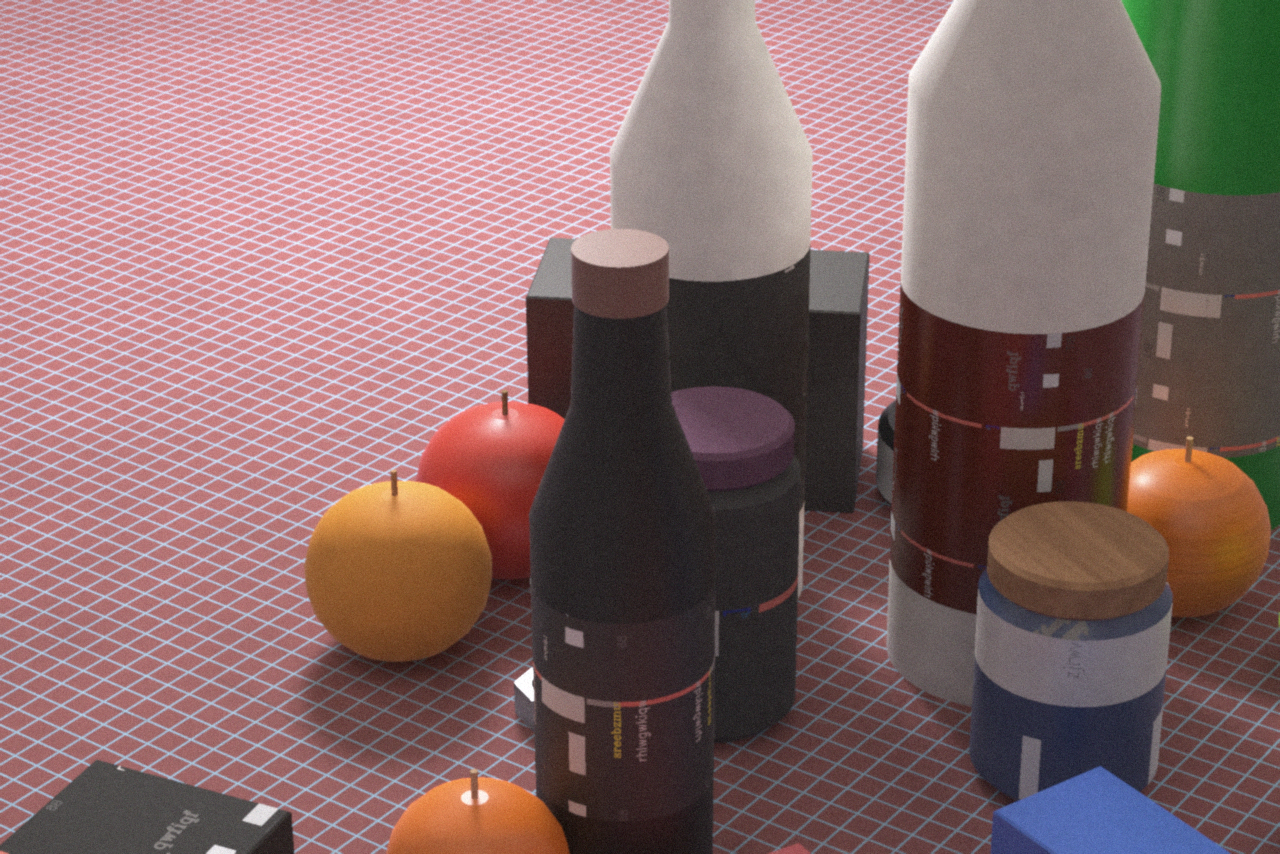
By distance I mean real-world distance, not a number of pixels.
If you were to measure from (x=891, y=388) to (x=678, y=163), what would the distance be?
30.4 centimetres

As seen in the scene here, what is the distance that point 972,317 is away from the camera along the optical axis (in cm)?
100.0

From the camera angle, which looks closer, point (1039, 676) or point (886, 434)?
point (1039, 676)

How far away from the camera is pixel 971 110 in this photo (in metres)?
0.970

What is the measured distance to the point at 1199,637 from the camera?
111.3 centimetres

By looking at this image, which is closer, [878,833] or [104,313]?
[878,833]

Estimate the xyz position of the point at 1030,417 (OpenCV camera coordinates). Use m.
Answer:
(0.138, -0.003, 1.011)

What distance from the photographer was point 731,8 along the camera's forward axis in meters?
1.029

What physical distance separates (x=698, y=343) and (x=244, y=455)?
278 mm

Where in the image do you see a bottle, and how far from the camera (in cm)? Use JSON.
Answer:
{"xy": [623, 578], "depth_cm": 89.2}

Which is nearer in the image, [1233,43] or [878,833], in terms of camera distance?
[878,833]

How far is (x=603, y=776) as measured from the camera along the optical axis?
3.038 ft

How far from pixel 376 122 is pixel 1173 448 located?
0.617 m

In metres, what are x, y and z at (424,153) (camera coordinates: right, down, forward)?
(-0.119, -0.152, 1.580)

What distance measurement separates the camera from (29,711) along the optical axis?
106.9 cm

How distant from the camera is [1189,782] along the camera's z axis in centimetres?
102.3

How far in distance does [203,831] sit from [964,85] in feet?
1.177

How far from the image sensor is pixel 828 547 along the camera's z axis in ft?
3.867
